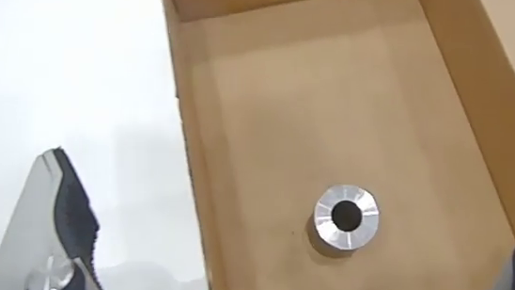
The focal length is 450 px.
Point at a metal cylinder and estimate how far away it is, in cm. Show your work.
Pixel: (345, 219)
Edge pixels: (310, 220), (379, 220)
Apparent size = 379 − 310 = 69 px
True size ≈ 3.9 cm
Distance = focal length × true size / apparent size = 450 × 3.9 / 69 = 25.4 cm
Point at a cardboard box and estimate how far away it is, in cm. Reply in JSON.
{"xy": [458, 71], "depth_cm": 34.6}
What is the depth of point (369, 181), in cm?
31.8
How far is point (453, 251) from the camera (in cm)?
30.3
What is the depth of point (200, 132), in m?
0.319
